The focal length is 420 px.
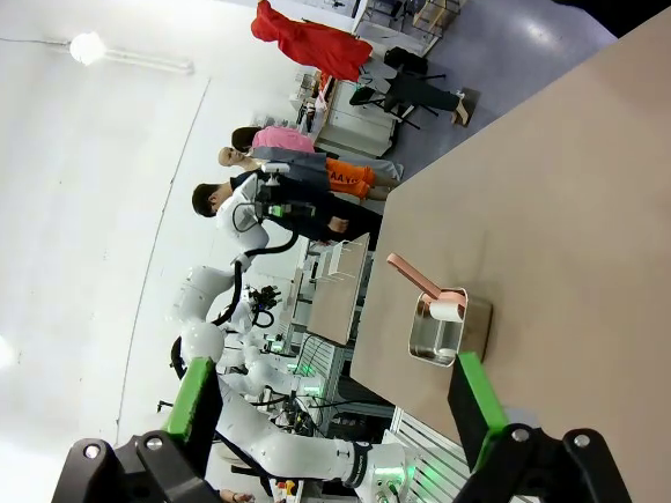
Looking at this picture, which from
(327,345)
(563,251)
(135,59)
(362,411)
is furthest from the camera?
(135,59)

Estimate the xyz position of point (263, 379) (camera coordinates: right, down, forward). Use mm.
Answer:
(-367, 649, 2043)

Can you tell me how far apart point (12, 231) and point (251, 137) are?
359.9 cm

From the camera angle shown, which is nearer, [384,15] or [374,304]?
[374,304]

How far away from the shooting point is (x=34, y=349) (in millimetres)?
4324

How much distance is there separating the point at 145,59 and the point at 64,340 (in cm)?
383.2

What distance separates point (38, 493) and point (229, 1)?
6703mm

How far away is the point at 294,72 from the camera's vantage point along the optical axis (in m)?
5.146

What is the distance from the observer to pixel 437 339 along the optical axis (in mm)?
763

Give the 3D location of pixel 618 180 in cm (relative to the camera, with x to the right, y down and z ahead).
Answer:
(34.1, -8.6, 42.3)

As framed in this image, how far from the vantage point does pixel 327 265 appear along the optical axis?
253.2 cm

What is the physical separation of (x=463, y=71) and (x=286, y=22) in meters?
1.438

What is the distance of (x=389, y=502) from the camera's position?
37.13 inches

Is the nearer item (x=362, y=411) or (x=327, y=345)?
(x=362, y=411)

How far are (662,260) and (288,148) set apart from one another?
3135mm

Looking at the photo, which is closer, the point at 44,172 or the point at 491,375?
the point at 491,375

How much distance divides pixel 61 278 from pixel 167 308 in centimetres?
146.4

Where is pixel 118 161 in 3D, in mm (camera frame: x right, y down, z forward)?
(-2822, -1175, 4895)

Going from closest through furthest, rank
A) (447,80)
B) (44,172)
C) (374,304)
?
(374,304), (447,80), (44,172)

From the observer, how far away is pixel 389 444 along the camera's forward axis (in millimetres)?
1053

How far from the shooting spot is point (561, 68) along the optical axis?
5.815ft

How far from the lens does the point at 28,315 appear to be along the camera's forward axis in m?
4.340

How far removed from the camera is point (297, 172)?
3.253 m
